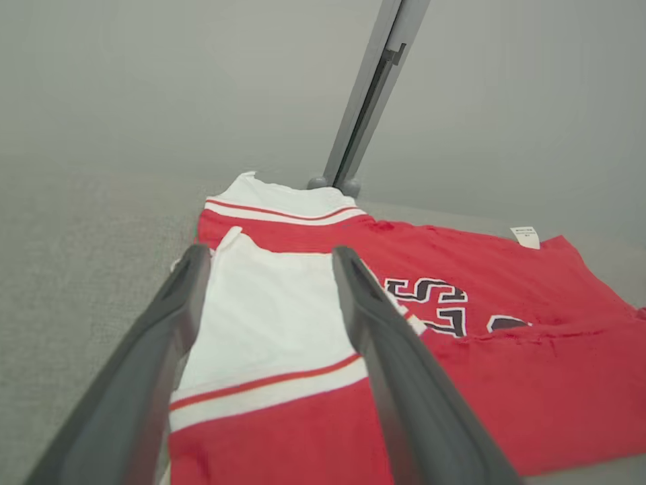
How far is the surface at x=321, y=135 from the white sleeve near x=269, y=316 in millimetres? Just the number.
481
Depth to the white sleeve near x=269, y=316, please. (Unit: millimetres) Just the number.
201
Judging by depth only, is the surface at x=71, y=307 nearer to the viewer than the surface at x=41, y=98? Return a boolean.
true
